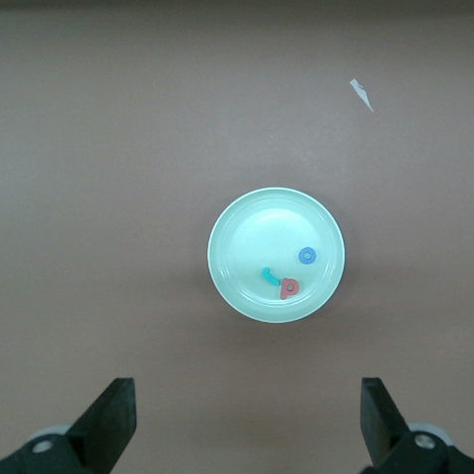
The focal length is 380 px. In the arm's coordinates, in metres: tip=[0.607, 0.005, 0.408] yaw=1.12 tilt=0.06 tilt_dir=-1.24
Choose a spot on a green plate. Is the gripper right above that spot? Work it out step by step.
Green plate: pixel (276, 251)
Where the gripper would land: (279, 246)
Offset right in the image: about -0.005 m
Offset up in the image: about -0.007 m
Image right, in the arm's axes = (cos(yaw), sin(yaw)) = (cos(1.12), sin(1.12)) = (0.436, 0.900)
Image up, in the arm's axes = (-sin(yaw), cos(yaw)) = (-0.900, 0.436)
Move = offset right * image right + offset up * image up = -0.005 * (0.436, 0.900) + (-0.007) * (-0.900, 0.436) = (0.004, -0.008) m
New position = tip + move = (0.607, 0.005) + (0.004, -0.008) = (0.611, -0.003) m
Distance to move = sqrt(0.004^2 + (-0.008)^2) = 0.009 m
Lined up (within 0.02 m)? 0.009 < 0.02, so yes
